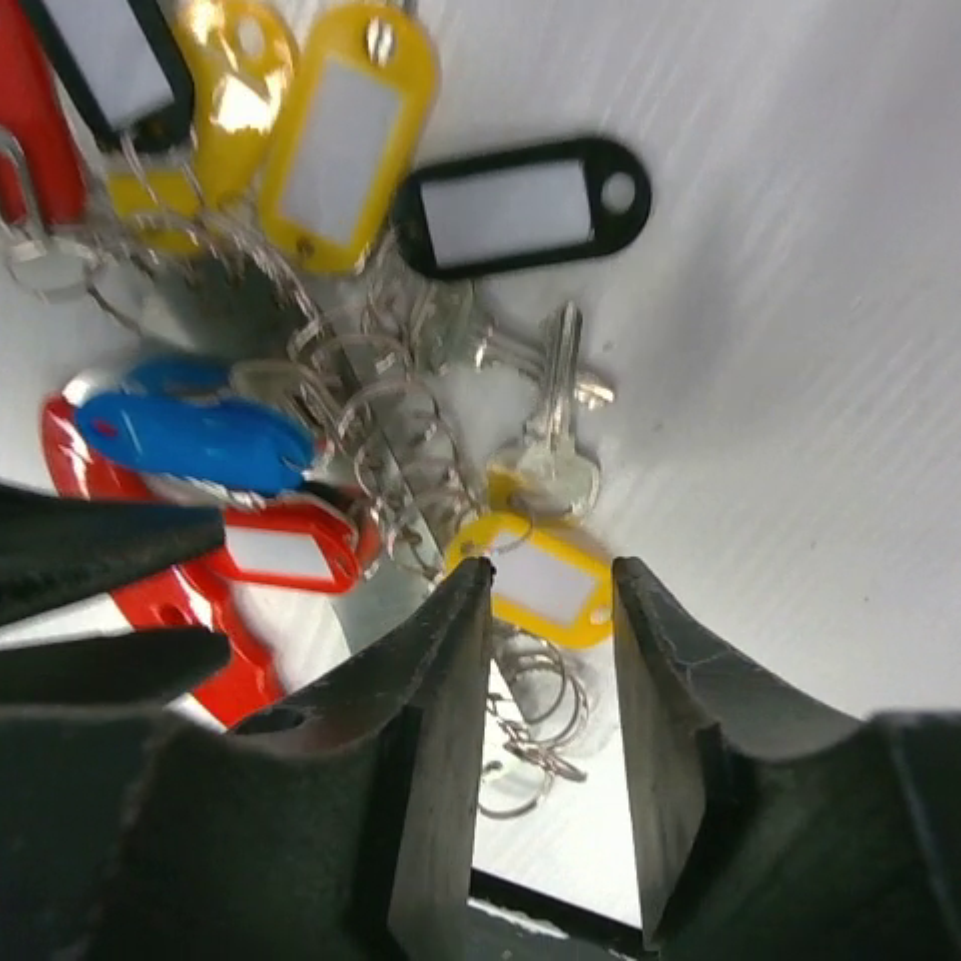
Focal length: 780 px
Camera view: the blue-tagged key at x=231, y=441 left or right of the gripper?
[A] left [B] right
A
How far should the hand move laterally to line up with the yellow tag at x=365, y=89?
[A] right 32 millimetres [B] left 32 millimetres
B
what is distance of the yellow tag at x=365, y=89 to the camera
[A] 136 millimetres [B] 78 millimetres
A
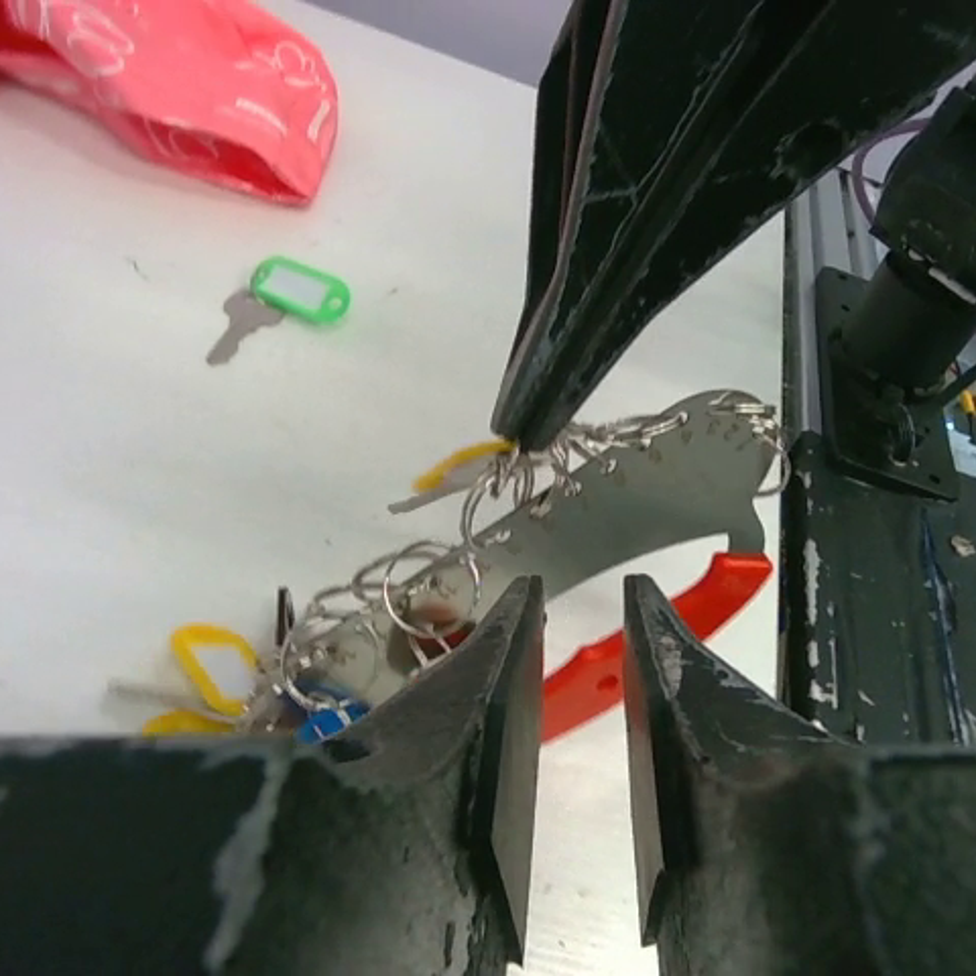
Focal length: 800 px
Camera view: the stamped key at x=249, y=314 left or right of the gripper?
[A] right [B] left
B
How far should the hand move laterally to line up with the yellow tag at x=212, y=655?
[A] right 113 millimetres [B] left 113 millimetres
B
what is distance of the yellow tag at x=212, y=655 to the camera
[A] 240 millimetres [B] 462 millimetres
A
